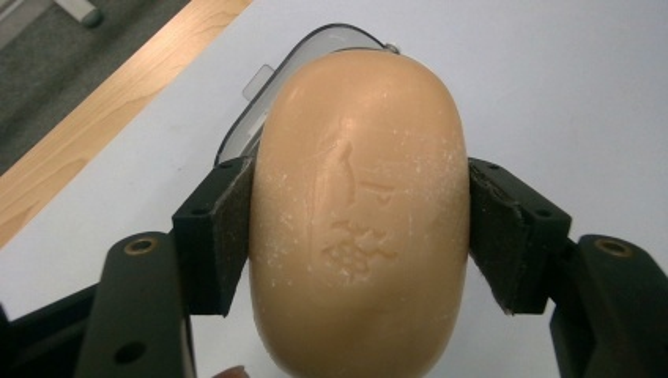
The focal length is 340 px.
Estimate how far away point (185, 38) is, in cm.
27.9
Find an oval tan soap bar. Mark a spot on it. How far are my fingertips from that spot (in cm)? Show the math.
Where the fingertips would meet: at (349, 174), depth ≈ 10.8 cm
Oval tan soap bar: at (359, 200), depth ≈ 8.1 cm
Forward = object depth - fingertip depth = 8.1 - 10.8 = -2.7 cm
Right of the fingertips ≈ 0.1 cm
Down from the fingertips ≈ 0.7 cm
Total distance = √(forward² + right² + down²) = √((-2.7)² + 0.1² + 0.7²) = 2.8 cm
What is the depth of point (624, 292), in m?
0.06
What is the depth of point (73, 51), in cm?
108.2
